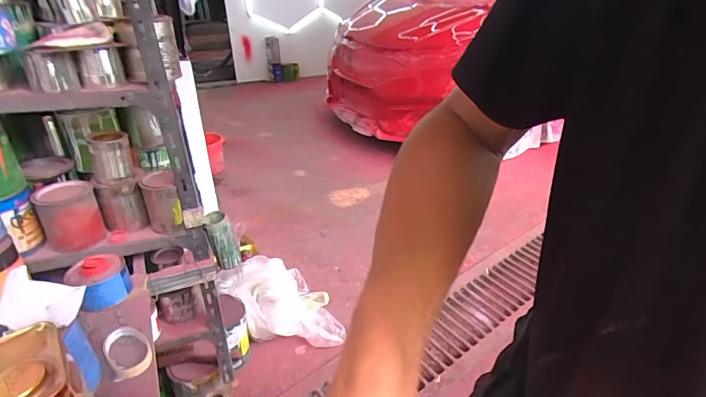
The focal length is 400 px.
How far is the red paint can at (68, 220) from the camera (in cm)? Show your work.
Opposite edges: (58, 182), (80, 250)
True size ≈ 14.5 cm
Size in the image = √((80 − 58)² + (250 − 182)²) = 71 px
Distance = focal length × true size / size in the image = 400 × 14.5 / 71 = 81.7 cm
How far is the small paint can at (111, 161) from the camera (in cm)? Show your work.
Opposite edges: (103, 131), (113, 184)
True size ≈ 11.3 cm
Size in the image = √((113 − 103)² + (184 − 131)²) = 54 px
Distance = focal length × true size / size in the image = 400 × 11.3 / 54 = 83.7 cm
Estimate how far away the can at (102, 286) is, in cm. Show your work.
Opposite edges: (66, 284), (124, 260)
True size ≈ 12.2 cm
Size in the image = √((124 − 66)² + (284 − 260)²) = 63 px
Distance = focal length × true size / size in the image = 400 × 12.2 / 63 = 77.5 cm
